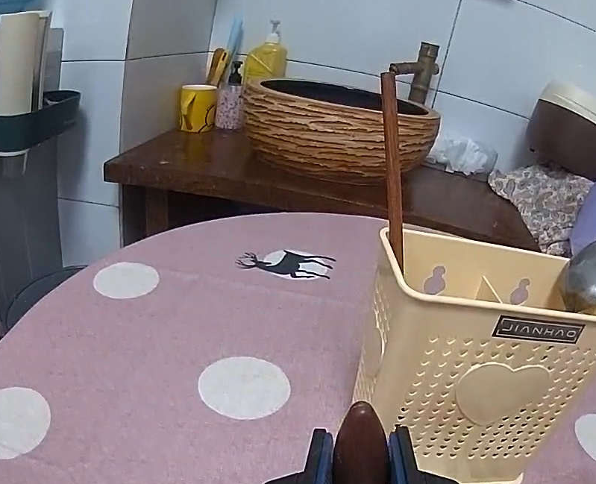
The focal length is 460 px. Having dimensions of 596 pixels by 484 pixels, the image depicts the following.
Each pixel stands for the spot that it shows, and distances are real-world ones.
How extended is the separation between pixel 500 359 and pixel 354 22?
103.8cm

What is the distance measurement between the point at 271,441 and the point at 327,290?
21.1cm

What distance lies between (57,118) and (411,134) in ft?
2.02

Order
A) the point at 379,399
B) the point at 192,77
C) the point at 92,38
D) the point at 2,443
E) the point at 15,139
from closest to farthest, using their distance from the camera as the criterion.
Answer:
the point at 379,399 → the point at 2,443 → the point at 15,139 → the point at 92,38 → the point at 192,77

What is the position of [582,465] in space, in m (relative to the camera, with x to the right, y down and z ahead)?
(0.227, 0.173, 0.282)

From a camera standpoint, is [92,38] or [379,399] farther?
[92,38]

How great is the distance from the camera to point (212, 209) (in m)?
0.85

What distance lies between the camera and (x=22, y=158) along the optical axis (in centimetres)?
69.0

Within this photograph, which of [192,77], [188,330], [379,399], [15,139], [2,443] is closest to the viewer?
[379,399]

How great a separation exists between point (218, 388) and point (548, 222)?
2.438 ft

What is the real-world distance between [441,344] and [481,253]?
80mm

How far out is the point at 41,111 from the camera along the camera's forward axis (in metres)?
0.66

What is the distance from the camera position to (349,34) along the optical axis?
3.481 ft

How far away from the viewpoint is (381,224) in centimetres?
66.3

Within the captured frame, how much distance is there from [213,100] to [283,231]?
56.8 cm

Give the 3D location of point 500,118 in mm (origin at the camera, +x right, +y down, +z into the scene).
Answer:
(501, -333, 1065)

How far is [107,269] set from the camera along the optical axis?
46.4 centimetres

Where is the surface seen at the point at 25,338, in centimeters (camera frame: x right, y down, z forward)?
(-24.4, 7.3, 34.8)

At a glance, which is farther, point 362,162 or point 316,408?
point 362,162

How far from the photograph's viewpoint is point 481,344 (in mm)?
201

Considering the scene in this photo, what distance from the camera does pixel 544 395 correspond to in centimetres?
22.3

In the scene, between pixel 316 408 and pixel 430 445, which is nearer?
pixel 430 445

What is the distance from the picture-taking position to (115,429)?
27.9 centimetres
